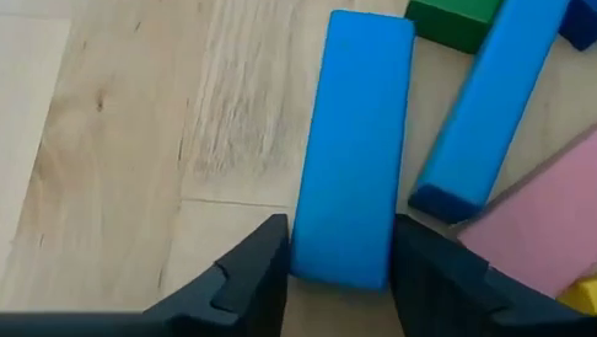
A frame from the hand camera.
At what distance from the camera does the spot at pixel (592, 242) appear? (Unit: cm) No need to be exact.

9

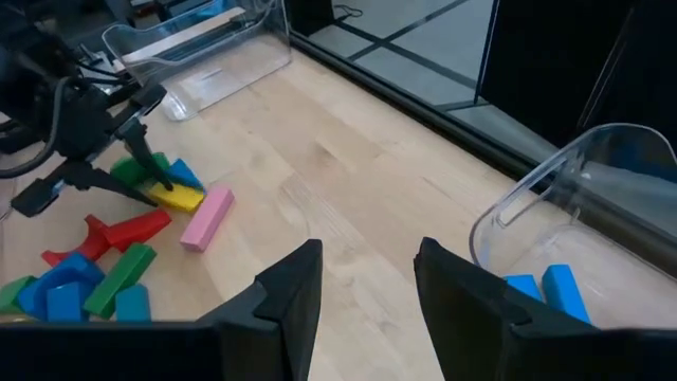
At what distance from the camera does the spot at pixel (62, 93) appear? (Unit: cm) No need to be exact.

29

